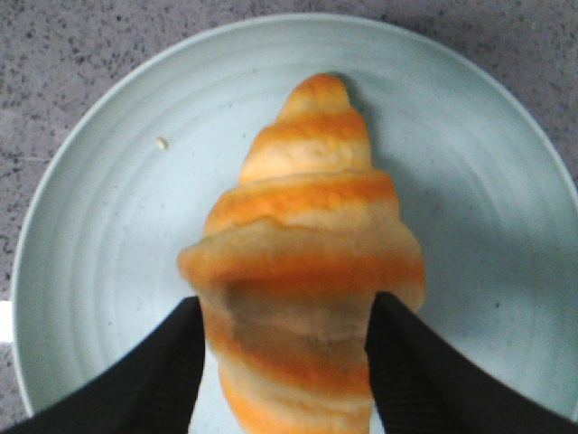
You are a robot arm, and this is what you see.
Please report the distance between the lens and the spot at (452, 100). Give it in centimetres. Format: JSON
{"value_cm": 16}

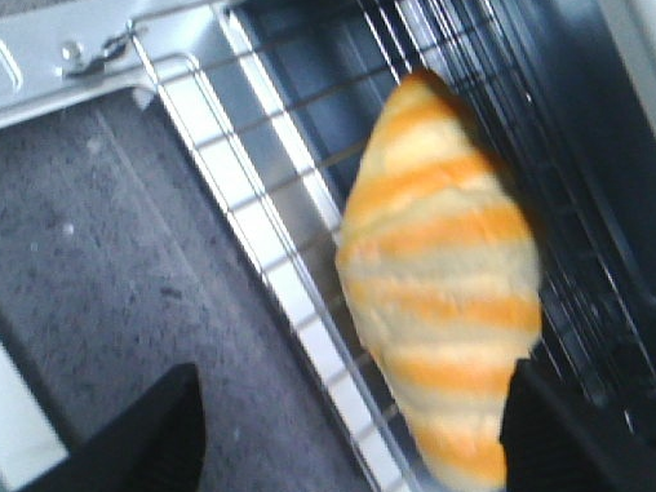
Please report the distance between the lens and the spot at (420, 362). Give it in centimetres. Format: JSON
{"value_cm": 21}

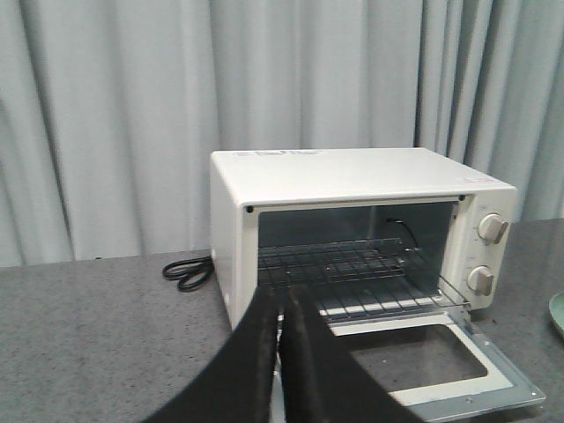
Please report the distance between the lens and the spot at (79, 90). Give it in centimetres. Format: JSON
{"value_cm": 63}

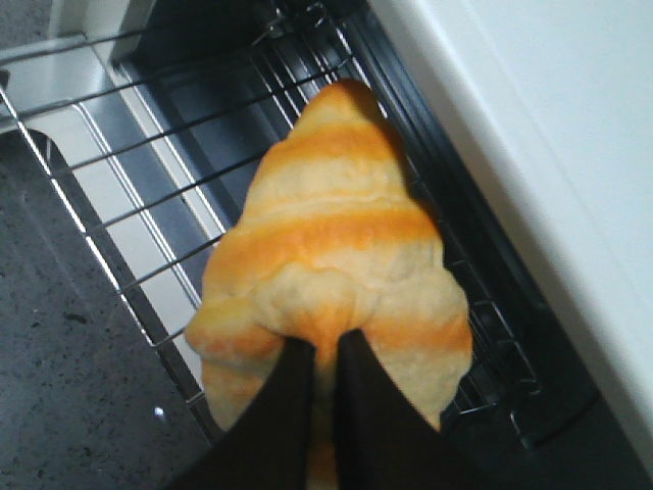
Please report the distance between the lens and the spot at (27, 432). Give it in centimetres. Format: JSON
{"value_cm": 21}

